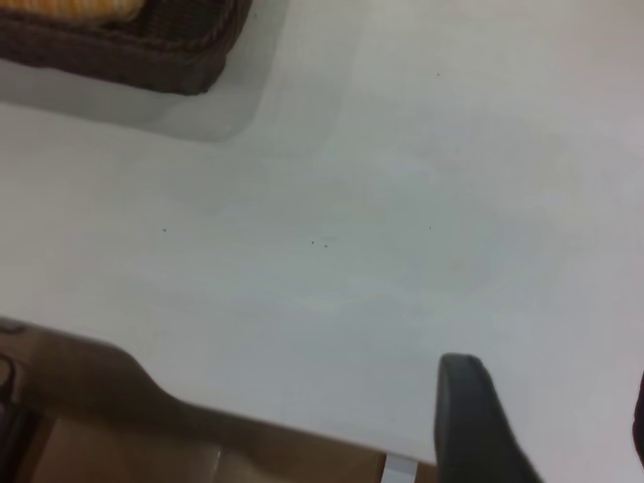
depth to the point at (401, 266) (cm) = 44.3
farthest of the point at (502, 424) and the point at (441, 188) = point at (441, 188)
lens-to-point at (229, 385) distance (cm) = 40.8
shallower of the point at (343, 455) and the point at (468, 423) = point at (468, 423)
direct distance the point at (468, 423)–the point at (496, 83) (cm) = 45.3
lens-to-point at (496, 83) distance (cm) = 50.3
